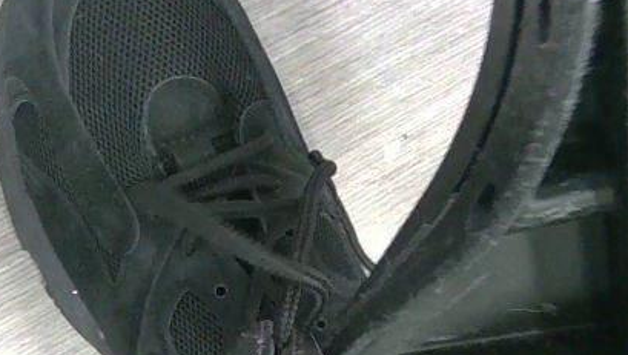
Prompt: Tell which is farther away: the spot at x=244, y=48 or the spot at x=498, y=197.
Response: the spot at x=244, y=48

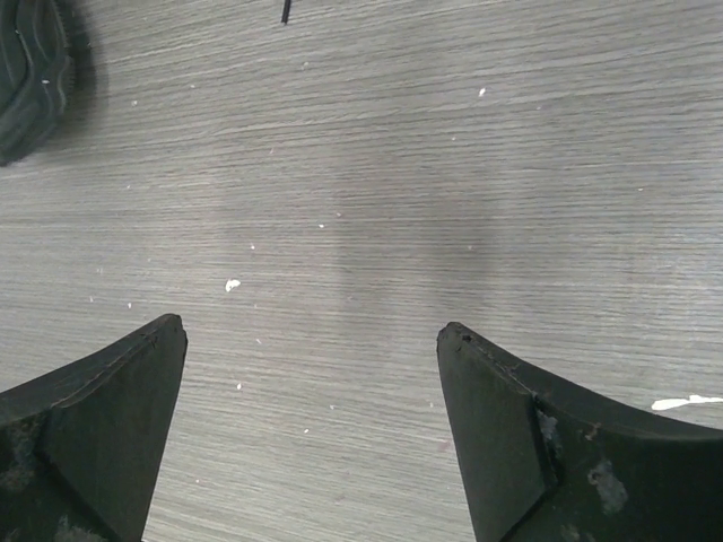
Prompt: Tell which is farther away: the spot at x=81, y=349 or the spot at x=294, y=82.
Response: the spot at x=81, y=349

